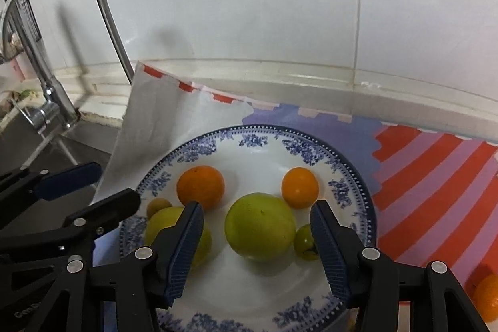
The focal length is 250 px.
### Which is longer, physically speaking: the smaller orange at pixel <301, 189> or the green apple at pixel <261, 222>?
the green apple

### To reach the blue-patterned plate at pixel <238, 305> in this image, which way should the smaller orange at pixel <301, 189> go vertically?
down

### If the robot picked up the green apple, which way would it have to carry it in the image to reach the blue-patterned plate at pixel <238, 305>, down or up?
down

